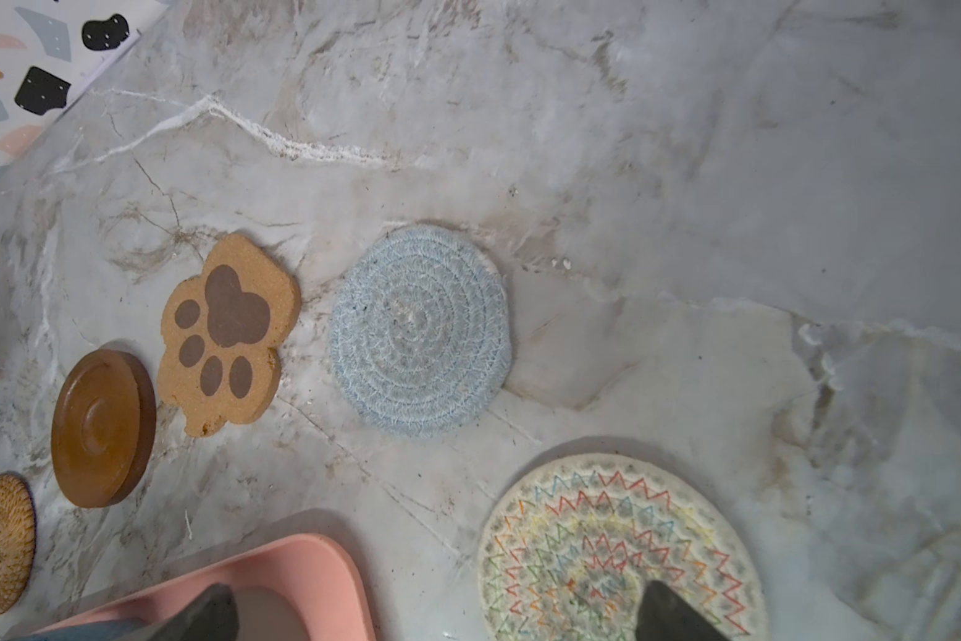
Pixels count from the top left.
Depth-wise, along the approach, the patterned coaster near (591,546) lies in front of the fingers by 62 mm.
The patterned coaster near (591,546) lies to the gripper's right.
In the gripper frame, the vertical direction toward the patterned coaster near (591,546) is down.
